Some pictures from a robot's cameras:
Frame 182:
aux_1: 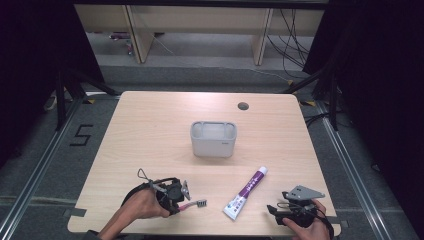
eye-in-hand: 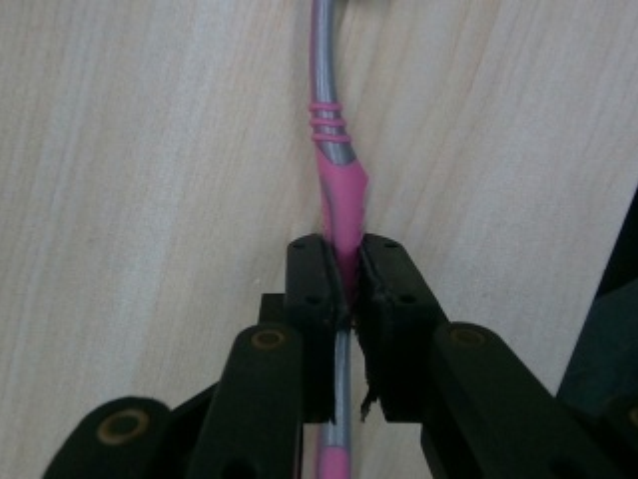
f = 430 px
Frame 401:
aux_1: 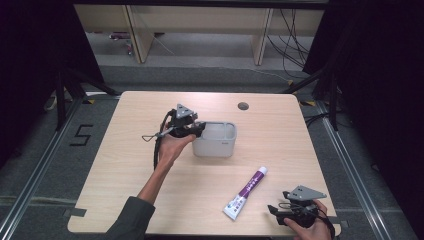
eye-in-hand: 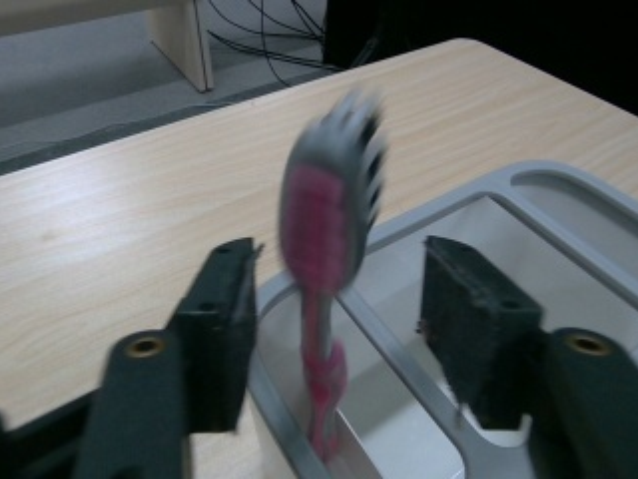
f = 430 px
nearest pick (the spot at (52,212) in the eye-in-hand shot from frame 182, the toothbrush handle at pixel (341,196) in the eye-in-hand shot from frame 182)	toothbrush handle at pixel (341,196) in the eye-in-hand shot from frame 182
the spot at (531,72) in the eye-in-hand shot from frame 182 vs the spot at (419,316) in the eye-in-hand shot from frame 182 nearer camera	spot at (419,316) in the eye-in-hand shot from frame 182
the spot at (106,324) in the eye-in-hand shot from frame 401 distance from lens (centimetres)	24.5
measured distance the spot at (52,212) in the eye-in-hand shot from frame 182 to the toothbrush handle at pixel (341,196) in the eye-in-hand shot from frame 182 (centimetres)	7.6
